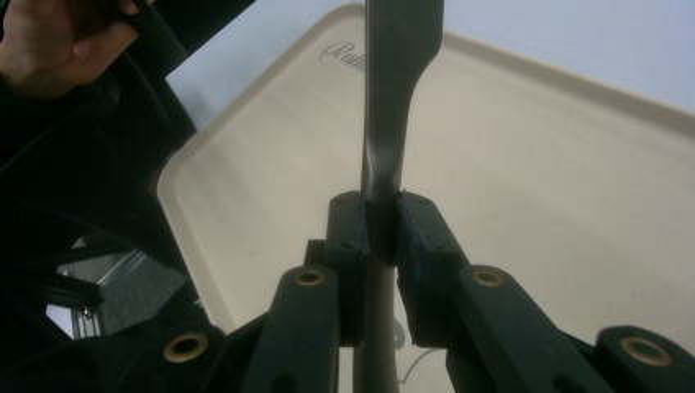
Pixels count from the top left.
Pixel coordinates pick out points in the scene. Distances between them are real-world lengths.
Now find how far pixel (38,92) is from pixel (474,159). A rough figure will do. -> 14 inches
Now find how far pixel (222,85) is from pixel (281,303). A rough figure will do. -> 15 inches
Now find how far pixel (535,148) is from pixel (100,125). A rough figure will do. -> 15 inches
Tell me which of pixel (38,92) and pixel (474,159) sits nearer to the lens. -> pixel (474,159)
